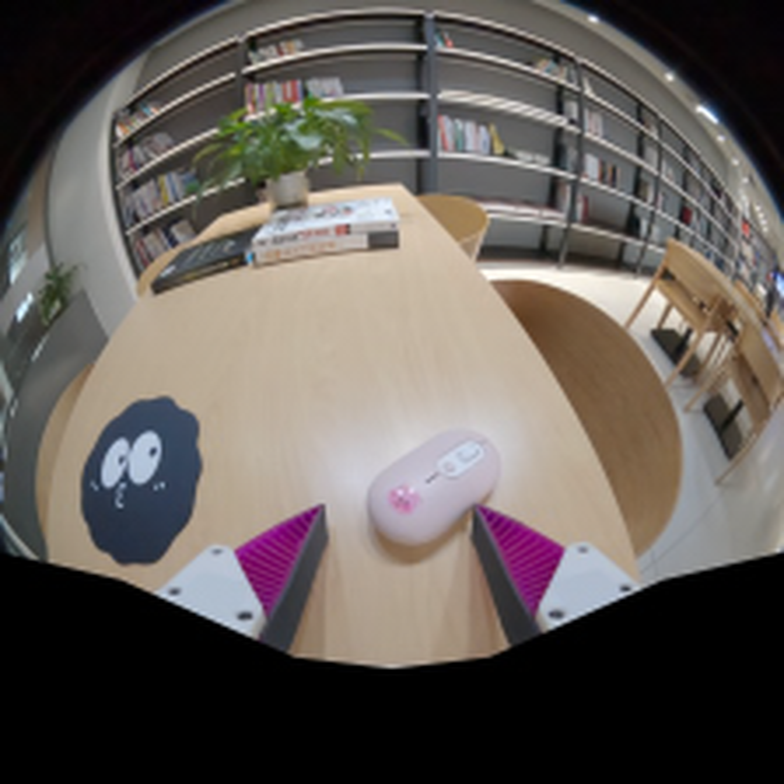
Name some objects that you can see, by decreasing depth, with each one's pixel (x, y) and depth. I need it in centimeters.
wooden chair: [467, 222], 80.3 cm
book: [348, 215], 50.0 cm
book: [215, 257], 48.6 cm
book: [372, 239], 48.5 cm
wooden chair: [624, 407], 34.8 cm
pink computer mouse: [442, 477], 18.7 cm

